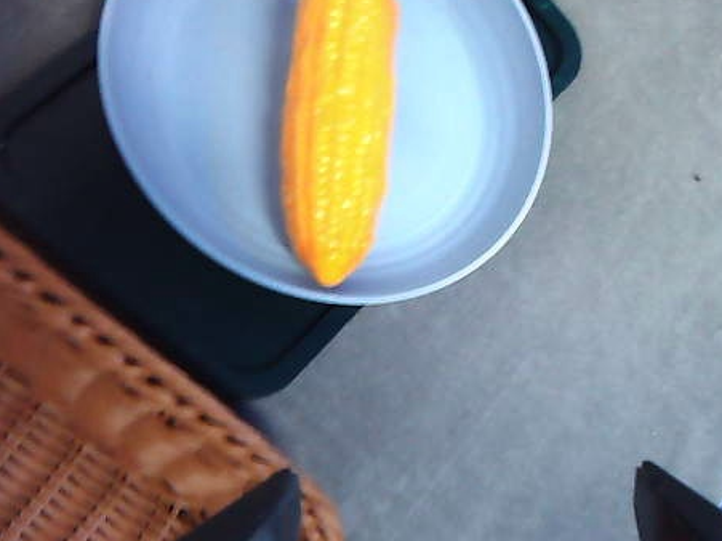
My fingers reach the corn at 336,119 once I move 2.2 inches left, 1.6 inches up and 8.2 inches forward.
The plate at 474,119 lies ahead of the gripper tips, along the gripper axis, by 11.0 inches.
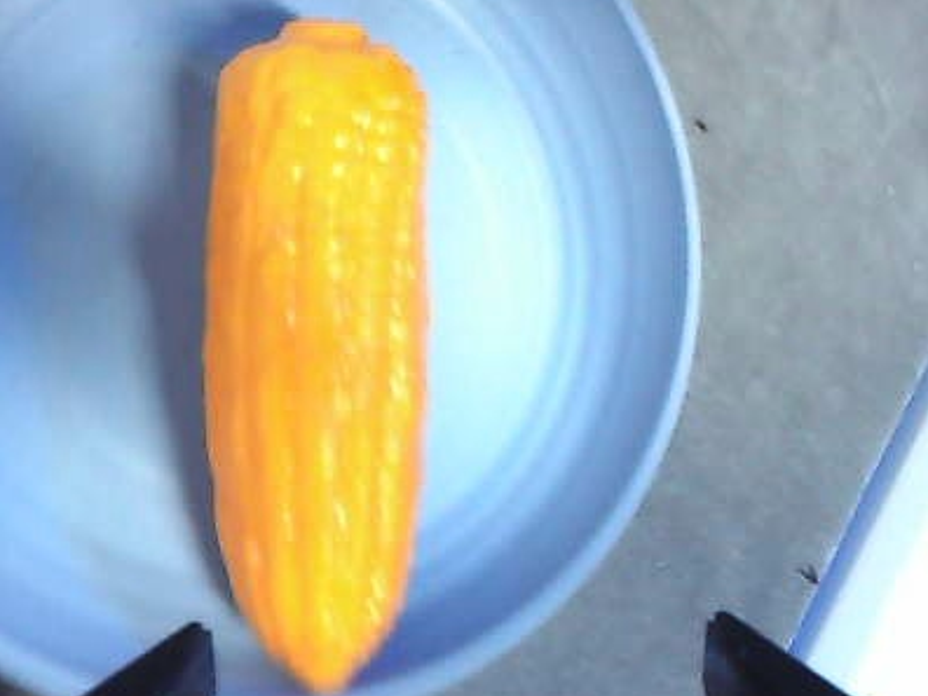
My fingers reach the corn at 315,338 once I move 1.3 inches left, 0.1 inches up and 4.4 inches forward.
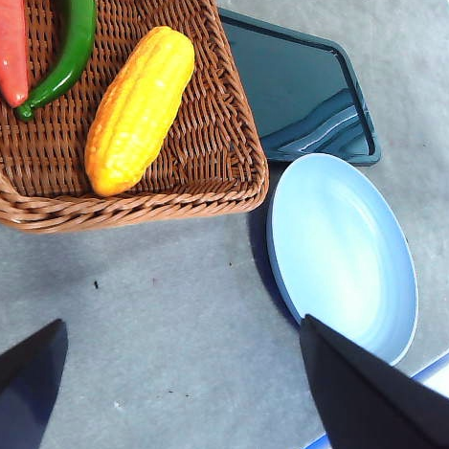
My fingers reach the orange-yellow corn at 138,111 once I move 1.2 inches left, 1.7 inches up and 6.8 inches forward.
